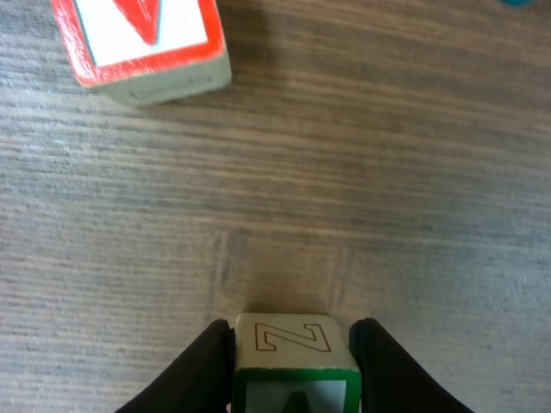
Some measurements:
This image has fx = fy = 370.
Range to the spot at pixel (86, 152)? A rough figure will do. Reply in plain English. In camera coordinates, the spot at pixel (86, 152) has a depth of 10 cm.
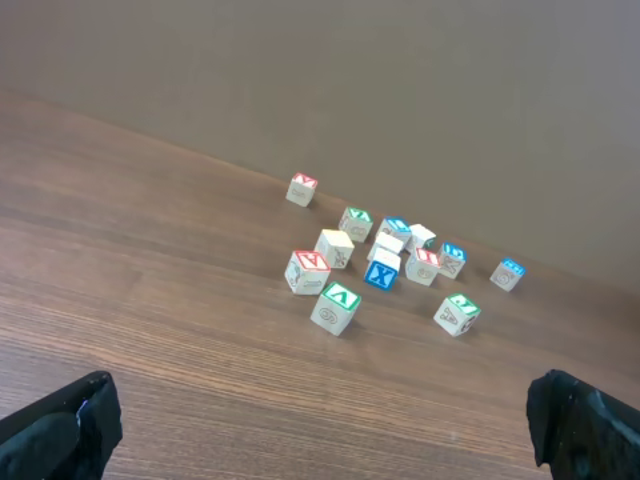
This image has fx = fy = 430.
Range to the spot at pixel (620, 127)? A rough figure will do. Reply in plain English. In camera coordinates, the spot at pixel (620, 127) has a depth of 58 cm.
